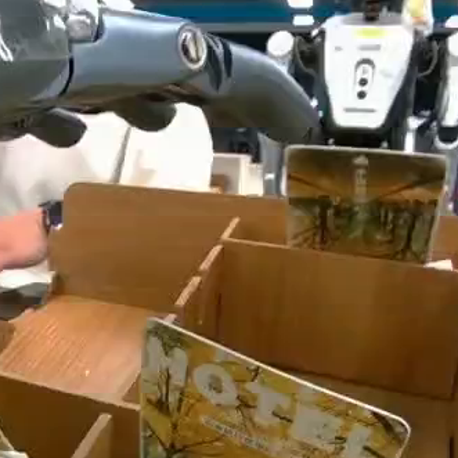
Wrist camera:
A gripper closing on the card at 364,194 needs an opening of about 5.3 cm.
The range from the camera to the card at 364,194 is 21.6 cm.
